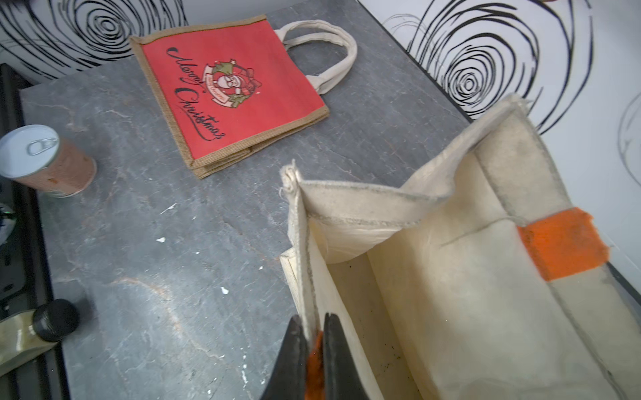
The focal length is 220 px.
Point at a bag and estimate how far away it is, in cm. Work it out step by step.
Pixel: (234, 95)
Edge pixels: (162, 109), (339, 27)
Apparent span = √((339 - 162)² + (109 - 27)²) = 195 px
Actual span ≈ 37.0 cm
Distance from the camera = focal length · actual span / apparent span = 220 · 37.0 / 195 = 41.7 cm
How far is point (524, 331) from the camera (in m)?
0.145
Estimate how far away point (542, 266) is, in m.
0.130
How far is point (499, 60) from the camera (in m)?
0.395
